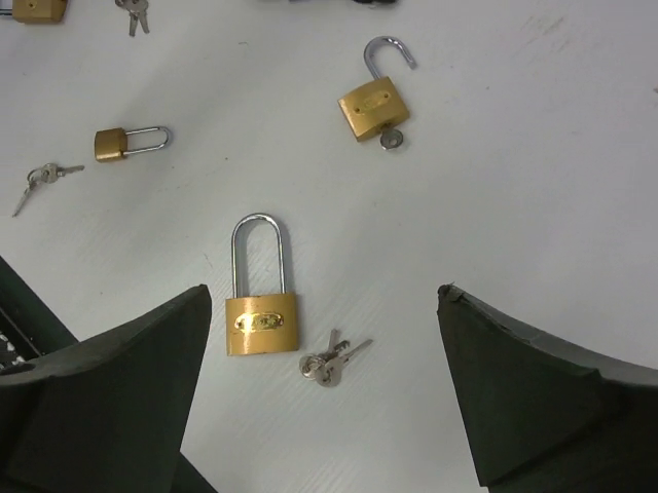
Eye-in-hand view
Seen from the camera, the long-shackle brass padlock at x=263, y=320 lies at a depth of 31.0 centimeters.
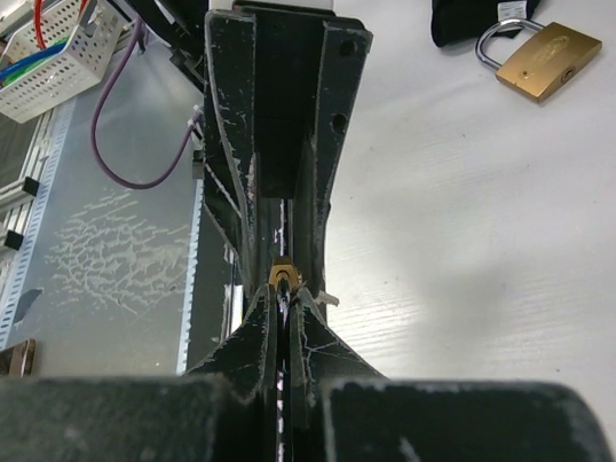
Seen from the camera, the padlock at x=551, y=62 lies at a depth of 39.2 centimeters.
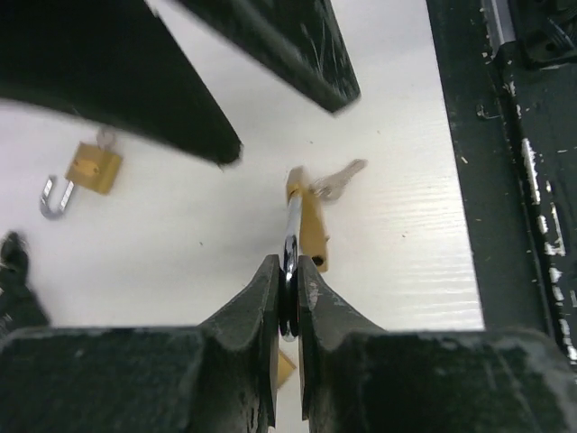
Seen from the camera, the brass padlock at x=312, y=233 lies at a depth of 19.5 centimeters.
